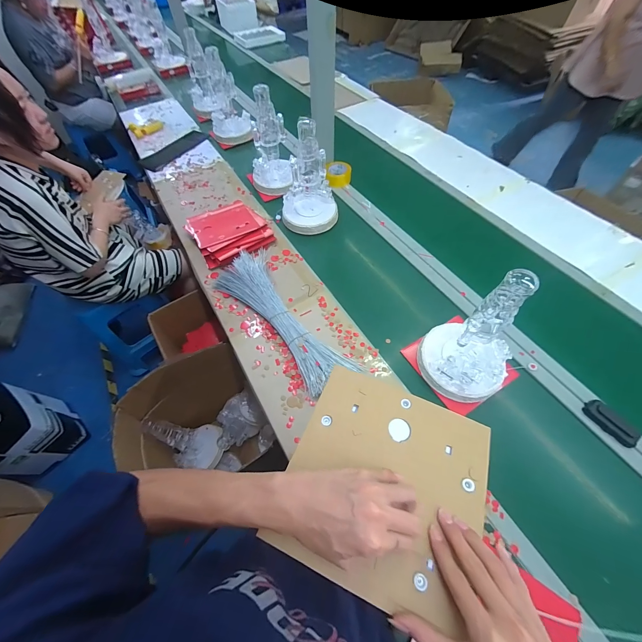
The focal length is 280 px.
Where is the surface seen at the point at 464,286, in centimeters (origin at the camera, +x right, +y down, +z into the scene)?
(46.1, -11.1, 89.6)

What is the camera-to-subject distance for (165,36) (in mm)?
1892

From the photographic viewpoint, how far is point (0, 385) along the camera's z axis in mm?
1153

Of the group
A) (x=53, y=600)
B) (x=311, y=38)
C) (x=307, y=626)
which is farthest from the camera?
(x=311, y=38)

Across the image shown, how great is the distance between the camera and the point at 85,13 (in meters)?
1.732

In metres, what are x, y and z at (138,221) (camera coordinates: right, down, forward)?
(-0.851, -0.462, 1.298)

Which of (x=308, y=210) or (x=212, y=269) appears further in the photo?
(x=308, y=210)

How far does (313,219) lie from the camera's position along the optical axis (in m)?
1.074

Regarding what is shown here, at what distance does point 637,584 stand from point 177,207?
5.849 ft

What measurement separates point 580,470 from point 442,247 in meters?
0.881

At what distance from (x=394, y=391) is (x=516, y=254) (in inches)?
38.35

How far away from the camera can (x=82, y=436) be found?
1.405m

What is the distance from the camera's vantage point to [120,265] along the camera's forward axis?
1144mm

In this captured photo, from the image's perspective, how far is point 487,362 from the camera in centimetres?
70.9

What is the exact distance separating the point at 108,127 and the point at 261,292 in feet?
7.523

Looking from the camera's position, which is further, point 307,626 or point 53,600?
point 307,626

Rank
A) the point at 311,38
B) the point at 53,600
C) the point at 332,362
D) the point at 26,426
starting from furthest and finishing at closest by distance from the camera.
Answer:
the point at 26,426 > the point at 311,38 > the point at 332,362 > the point at 53,600

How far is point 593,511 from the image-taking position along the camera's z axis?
72.2cm

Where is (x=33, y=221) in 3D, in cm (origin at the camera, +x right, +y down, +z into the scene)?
(-83.1, -28.7, 80.5)

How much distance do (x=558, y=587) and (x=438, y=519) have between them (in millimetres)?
459

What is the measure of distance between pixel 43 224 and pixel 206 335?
0.778 metres

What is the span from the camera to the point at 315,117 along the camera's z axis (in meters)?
1.056

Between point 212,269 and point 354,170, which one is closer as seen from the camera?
point 212,269
